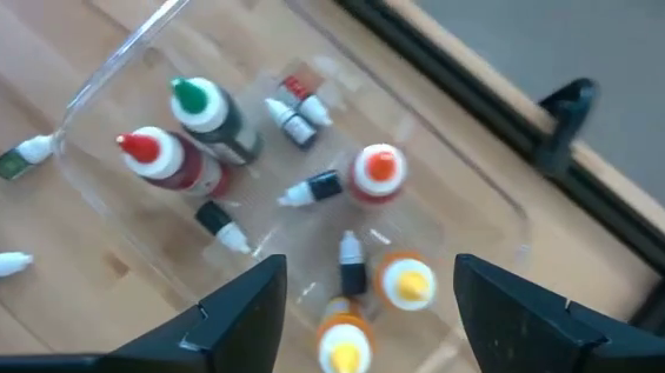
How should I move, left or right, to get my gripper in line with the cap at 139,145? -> left
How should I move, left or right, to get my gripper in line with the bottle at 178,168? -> left
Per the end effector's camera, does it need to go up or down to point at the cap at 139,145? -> up
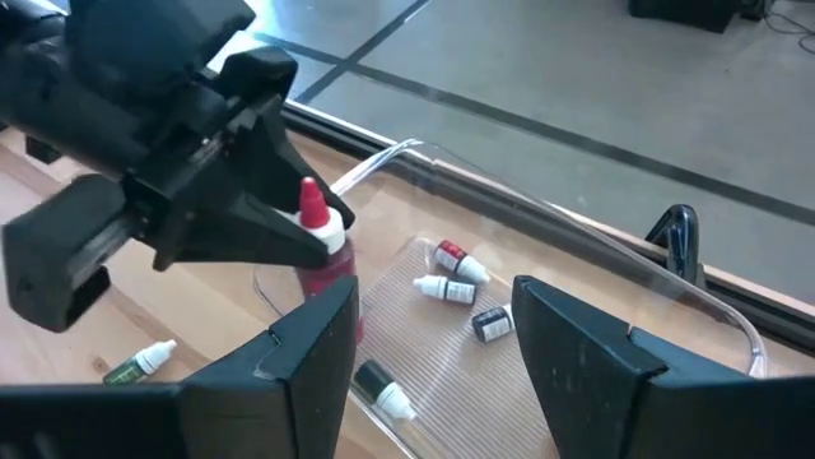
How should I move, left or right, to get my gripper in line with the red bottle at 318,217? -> left
